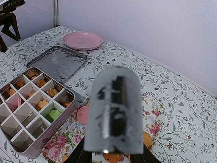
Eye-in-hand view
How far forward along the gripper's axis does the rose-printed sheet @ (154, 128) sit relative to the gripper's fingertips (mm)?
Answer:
around 135 mm
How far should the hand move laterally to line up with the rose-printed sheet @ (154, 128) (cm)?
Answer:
right: 12.4 cm
